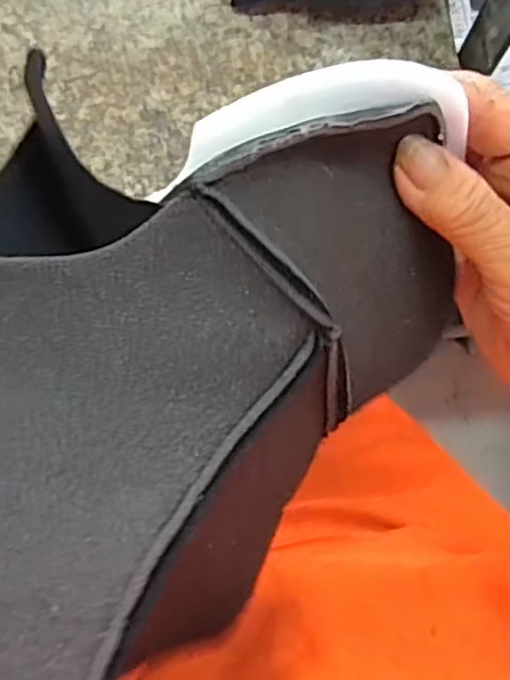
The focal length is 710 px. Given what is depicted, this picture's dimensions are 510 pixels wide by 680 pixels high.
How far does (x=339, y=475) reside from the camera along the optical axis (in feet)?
1.671

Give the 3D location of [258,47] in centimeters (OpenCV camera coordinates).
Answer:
(0.2, -18.7, 43.4)

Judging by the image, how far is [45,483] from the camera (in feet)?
0.583

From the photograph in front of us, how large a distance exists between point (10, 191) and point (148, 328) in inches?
2.95

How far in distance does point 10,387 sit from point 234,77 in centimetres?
30.4

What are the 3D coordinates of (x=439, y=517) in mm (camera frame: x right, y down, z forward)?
(111, 104, 439)

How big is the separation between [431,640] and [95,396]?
6.53 inches

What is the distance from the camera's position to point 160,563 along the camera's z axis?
16.2cm

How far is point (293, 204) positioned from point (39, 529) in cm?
10.4

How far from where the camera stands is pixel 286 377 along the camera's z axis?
0.627ft

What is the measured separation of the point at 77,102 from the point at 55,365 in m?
0.283

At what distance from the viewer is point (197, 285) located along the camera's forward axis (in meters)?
0.191

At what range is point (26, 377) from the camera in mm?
188

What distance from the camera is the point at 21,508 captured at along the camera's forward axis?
0.573 ft

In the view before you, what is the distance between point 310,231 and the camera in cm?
19.5

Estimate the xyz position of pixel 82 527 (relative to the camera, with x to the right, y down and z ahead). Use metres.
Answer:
(-0.040, 0.043, 0.171)

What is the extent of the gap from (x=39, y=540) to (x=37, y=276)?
0.067 metres

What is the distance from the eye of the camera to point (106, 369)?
18.8 centimetres
